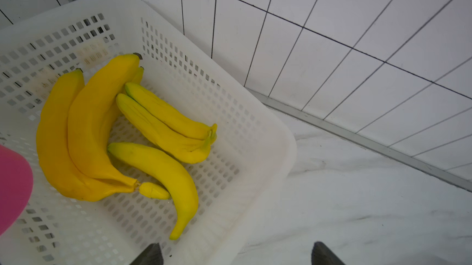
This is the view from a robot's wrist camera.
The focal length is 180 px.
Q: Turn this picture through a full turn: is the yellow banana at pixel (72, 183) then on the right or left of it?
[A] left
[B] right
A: [A] left
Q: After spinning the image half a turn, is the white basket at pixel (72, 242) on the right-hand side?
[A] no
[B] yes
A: [B] yes
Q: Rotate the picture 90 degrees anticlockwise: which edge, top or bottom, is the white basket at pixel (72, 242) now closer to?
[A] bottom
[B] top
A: [A] bottom
